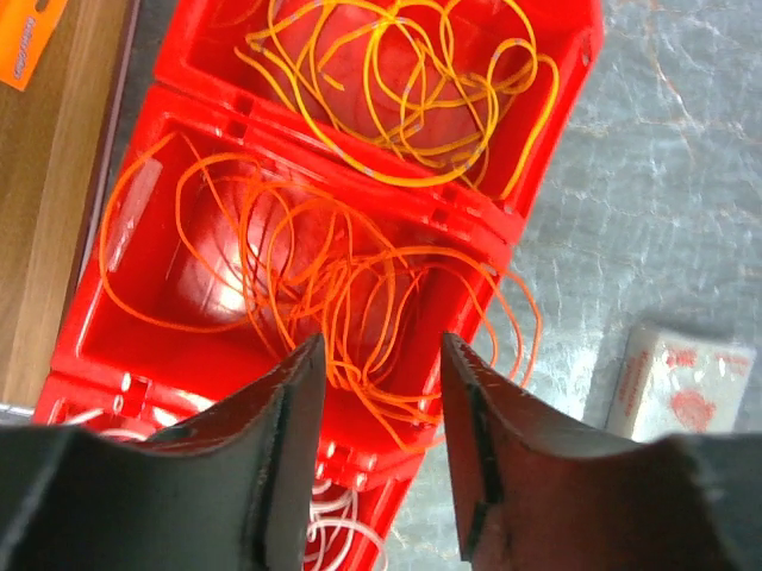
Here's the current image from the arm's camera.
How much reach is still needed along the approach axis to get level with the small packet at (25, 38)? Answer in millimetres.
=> Close to 149 millimetres.
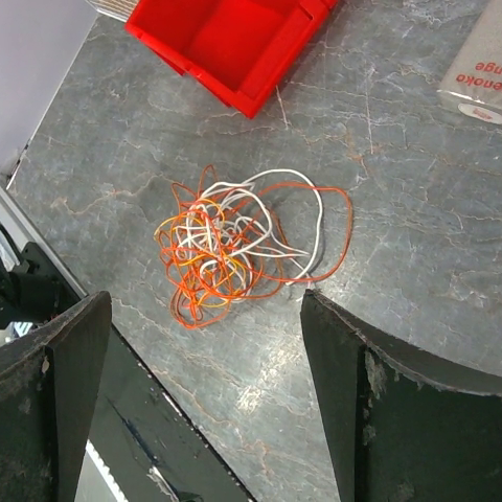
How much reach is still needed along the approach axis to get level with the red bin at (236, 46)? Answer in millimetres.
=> Close to 385 millimetres.
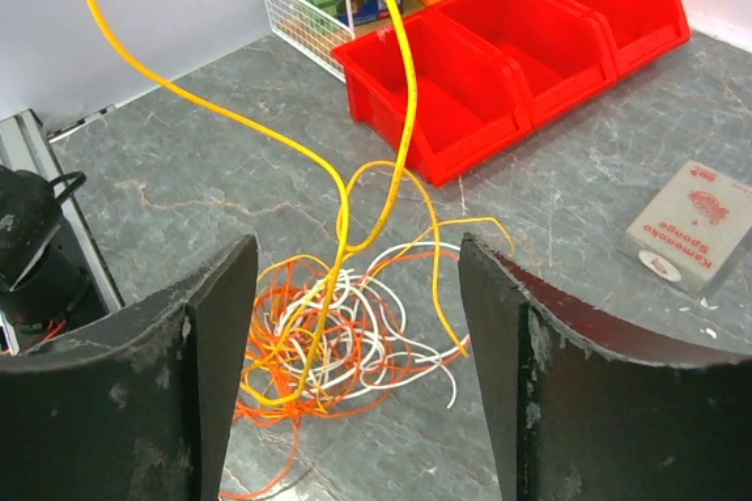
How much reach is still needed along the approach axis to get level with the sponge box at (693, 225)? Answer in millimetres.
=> Close to 153 millimetres.
